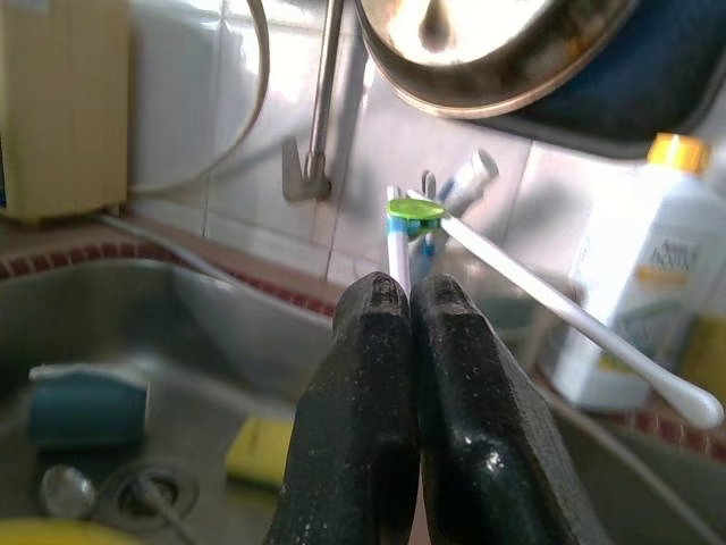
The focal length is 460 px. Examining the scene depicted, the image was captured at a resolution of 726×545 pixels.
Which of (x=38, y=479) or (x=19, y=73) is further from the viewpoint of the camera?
(x=19, y=73)

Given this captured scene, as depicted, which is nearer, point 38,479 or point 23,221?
point 38,479

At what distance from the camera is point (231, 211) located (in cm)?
58.6

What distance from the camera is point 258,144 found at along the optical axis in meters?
0.551

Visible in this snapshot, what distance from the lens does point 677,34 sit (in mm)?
345

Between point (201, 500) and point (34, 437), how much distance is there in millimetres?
158

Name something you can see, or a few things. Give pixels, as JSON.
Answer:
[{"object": "long white utensil", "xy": [590, 328]}, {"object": "green-headed toothbrush", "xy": [411, 211]}]

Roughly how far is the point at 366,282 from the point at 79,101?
559mm

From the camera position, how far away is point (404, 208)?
0.174 meters

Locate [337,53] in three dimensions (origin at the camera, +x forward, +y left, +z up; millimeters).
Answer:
(478, 25, 222)

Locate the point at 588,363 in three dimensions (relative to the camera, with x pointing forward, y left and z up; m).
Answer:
(0.372, -0.186, -0.080)

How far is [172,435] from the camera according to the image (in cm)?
47.9

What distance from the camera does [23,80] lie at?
1.476 feet

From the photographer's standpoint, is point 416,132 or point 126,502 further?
point 416,132

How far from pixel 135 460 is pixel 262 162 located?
1.141 feet

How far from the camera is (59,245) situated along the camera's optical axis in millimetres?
492

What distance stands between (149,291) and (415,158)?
0.338 m

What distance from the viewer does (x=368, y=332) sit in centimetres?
7.0
